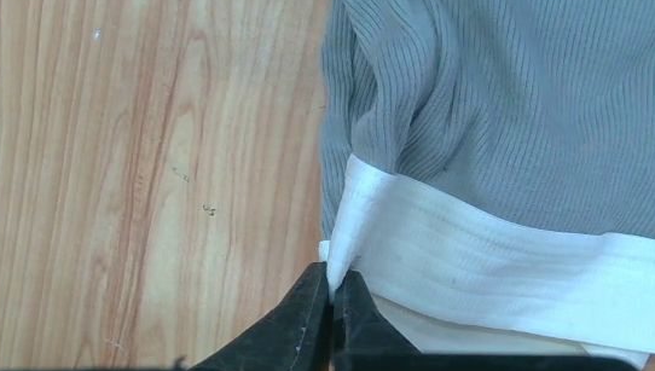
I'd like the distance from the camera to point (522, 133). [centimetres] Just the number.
14.7

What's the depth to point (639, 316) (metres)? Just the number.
0.146

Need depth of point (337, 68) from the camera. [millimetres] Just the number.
165

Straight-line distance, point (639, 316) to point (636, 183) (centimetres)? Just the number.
3.9

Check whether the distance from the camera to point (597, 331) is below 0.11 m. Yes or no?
no

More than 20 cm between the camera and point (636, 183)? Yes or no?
no

